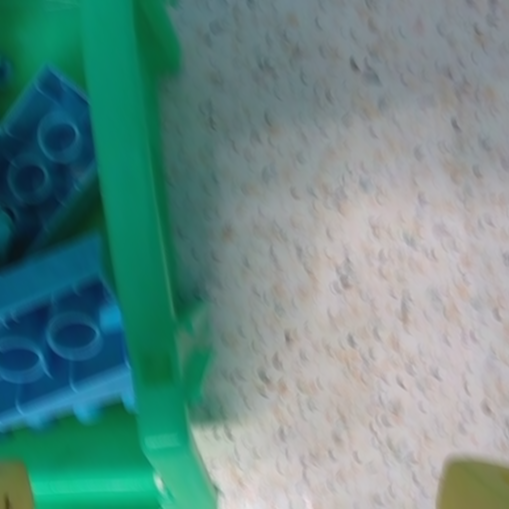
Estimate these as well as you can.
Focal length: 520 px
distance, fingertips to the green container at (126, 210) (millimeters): 56
